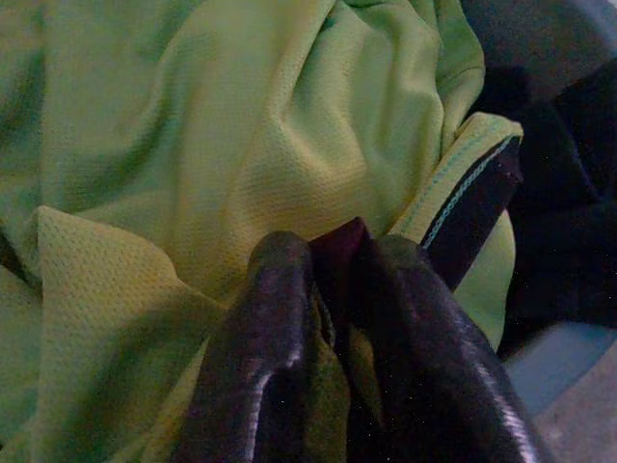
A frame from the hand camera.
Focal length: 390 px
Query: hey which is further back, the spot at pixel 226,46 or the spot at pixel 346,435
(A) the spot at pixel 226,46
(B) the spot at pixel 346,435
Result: A
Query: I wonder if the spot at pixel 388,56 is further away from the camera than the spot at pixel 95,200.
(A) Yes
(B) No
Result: A
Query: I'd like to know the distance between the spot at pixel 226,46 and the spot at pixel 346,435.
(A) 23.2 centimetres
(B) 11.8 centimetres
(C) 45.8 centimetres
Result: B
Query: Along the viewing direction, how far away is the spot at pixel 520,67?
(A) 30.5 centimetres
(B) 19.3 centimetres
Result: B
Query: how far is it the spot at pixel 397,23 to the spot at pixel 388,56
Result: 1.9 centimetres
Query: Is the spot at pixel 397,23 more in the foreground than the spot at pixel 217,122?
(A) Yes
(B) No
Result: B
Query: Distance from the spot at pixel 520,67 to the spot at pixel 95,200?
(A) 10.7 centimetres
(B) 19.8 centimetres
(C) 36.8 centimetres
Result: B
